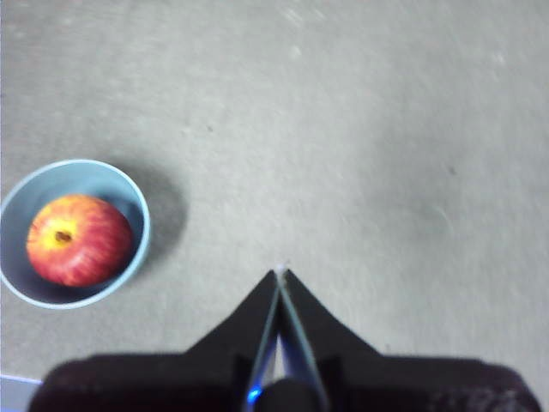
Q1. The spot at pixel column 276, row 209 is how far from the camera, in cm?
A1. 37.4 cm.

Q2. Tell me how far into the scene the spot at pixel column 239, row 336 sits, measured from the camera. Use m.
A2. 0.086 m.

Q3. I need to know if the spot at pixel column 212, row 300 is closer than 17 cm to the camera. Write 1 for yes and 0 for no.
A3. 0

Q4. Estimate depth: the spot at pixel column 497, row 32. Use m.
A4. 0.440 m.

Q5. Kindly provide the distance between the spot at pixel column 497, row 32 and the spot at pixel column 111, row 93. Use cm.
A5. 43.1 cm.

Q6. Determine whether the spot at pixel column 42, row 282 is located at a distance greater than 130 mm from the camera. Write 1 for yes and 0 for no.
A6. 1

